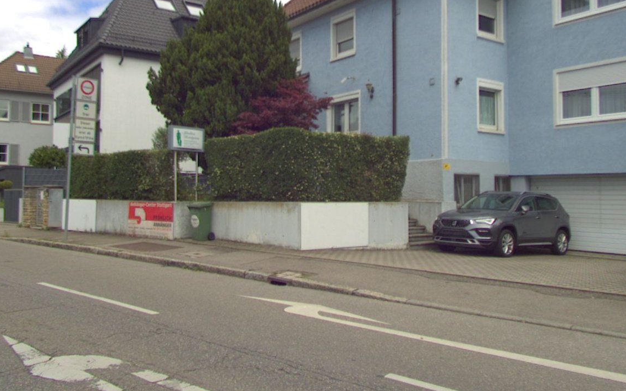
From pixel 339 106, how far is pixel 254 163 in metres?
7.22

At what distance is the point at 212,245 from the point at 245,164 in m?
2.54

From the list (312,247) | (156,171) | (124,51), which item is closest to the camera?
(312,247)

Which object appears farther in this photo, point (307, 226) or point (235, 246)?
point (307, 226)

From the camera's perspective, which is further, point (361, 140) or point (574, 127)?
point (574, 127)

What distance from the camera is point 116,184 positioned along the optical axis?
15.3 m

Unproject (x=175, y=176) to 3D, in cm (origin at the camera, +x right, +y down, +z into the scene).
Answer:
(-340, -46, 1342)

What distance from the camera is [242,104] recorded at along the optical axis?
14551 mm

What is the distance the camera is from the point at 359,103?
17.8 metres

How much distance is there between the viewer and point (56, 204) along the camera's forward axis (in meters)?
17.3

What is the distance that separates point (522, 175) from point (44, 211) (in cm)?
1574

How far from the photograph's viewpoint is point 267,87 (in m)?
15.3

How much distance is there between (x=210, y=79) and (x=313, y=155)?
4.35 meters

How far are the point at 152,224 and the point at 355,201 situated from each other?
528 centimetres

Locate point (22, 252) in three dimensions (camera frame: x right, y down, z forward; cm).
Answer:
(-562, 108, 1035)

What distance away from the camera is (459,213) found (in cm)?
1329

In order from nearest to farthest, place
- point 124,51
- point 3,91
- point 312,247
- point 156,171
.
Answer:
1. point 312,247
2. point 156,171
3. point 124,51
4. point 3,91

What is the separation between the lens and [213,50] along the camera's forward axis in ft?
48.2

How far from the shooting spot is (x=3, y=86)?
35.7 metres

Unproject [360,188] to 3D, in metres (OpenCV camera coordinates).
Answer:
(1.12, -0.16, 13.24)

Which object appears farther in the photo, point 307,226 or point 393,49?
point 393,49

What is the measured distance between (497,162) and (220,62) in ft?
27.8

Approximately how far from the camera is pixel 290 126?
1181cm
